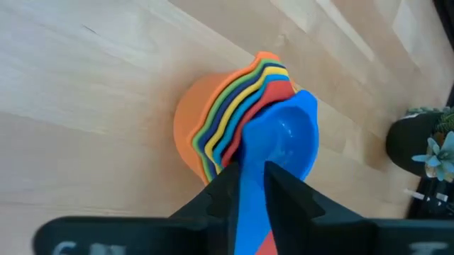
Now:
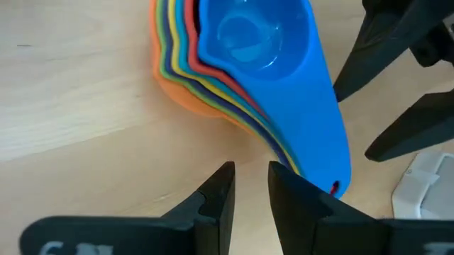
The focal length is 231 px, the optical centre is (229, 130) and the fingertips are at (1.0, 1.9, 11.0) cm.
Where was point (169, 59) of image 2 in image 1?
[206, 140]
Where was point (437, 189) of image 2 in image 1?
out of view
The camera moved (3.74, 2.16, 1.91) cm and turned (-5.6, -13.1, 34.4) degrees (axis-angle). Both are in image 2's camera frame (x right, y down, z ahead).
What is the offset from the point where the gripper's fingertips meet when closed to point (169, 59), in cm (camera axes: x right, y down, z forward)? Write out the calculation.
Same point in image 1: (206, 140)
Lens distortion: small
Without the rotation = (206, 140) rotated by (5.6, 13.1, -34.4) degrees = (259, 114)
Shift in x = 259 − 169 = 90 px
Pixels from centre = 259 − 229 = 30 px
Depth = (focal length × move right − pixels from centre × move ahead) ÷ shift = (231 × 3.74 − 30 × 1.91) ÷ 90 = (863.94 − 57.3) ÷ 90 = 806.64 ÷ 90 = 9.0 cm
Right of the camera = (x − centre x) × depth ÷ focal length = (169 − 229) × 9.0 ÷ 231 = -2.3 cm
Down from the camera = (y − centre y) × depth ÷ focal length = (59 − 130) × 9.0 ÷ 231 = -2.8 cm
Offset = (right, down, depth) − fingertips = (-2.3, -2.8, 9.0) − (1.0, 1.9, 11.0) = (-3.3, -4.7, -2.0) cm
Would closing now pinch that exact spot? no
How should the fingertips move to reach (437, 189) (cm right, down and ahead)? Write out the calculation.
Same point in image 1: out of view, so can't triangulate
Estimated depth ≈ 21.8 cm
Right of the camera ≈ 20.0 cm
Down from the camera ≈ 5.7 cm
Offset = (right, down, depth) − fingertips = (20.0, 5.7, 21.8) − (1.0, 1.9, 11.0) = (19.0, 3.8, 10.8) cm
Would closing now pinch that exact spot? no
